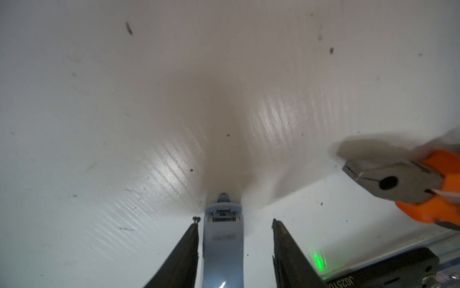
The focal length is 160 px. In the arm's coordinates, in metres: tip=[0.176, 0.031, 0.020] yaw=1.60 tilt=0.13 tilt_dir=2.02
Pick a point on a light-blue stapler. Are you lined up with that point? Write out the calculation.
Light-blue stapler: at (223, 237)
Spot straight below the gripper: (234, 232)
Gap right in the image ≈ -0.007 m
Gap up in the image ≈ 0.005 m, ignoring height (the point only appears below the landing spot because of the viewpoint)
Image right, in the arm's axes = (cos(yaw), sin(yaw)) = (cos(1.60), sin(1.60)) = (-0.029, 1.000)
Image up, in the arm's axes = (-sin(yaw), cos(yaw)) = (-1.000, -0.029)
Move = gap right × image right + gap up × image up = -0.007 × (-0.029, 1.000) + 0.005 × (-1.000, -0.029) = (-0.005, -0.007) m
Target = tip + move = (0.176, 0.031) + (-0.005, -0.007) = (0.171, 0.024) m
Length of the move = √((-0.005)² + (-0.007)²) = 0.009 m
Lined up (within 0.02 m)? 0.009 < 0.02, so yes
